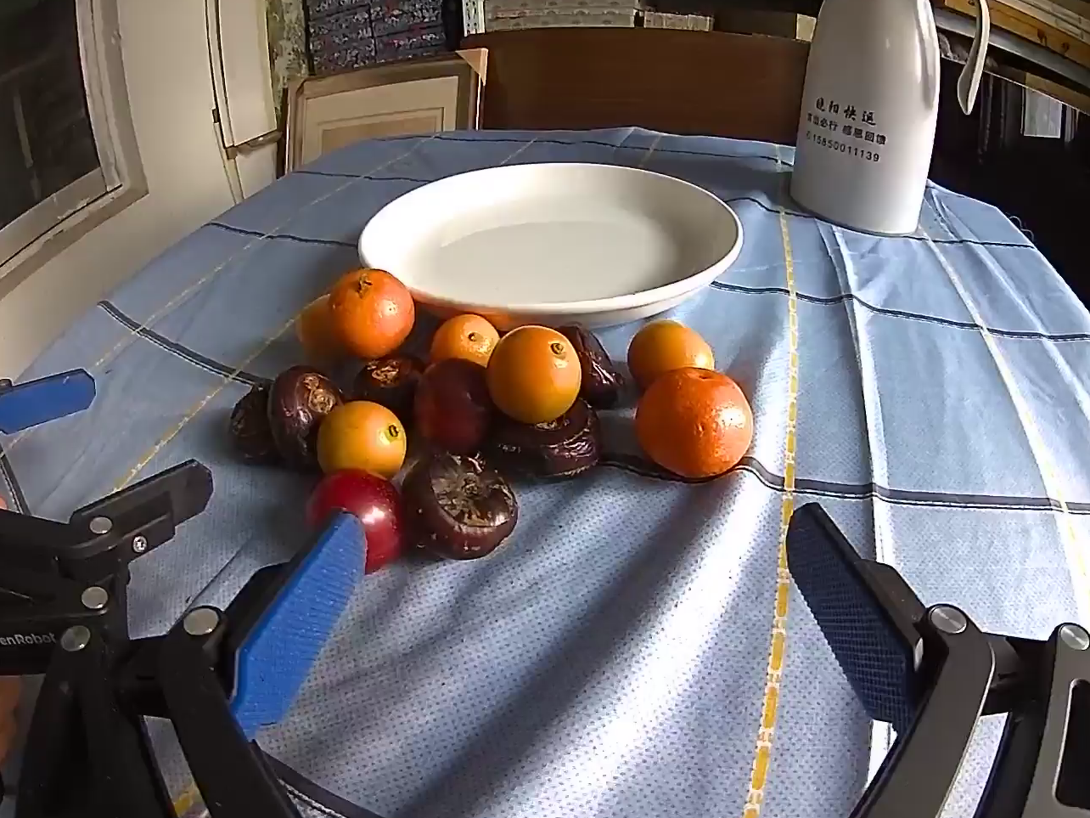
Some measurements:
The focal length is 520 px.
**After rotating the frame by 180°, which direction from the white jug, left or right, would you look to find the big mandarin at (695, 422)?**
Right

**If a vertical line swept across the image from right to left, which would it hit last: the big mandarin at (695, 422) or the white jug?**
The big mandarin

**With y measured downward from the top of the image, whose center has the lower y number, the big mandarin at (695, 422) or the white jug?**
The white jug

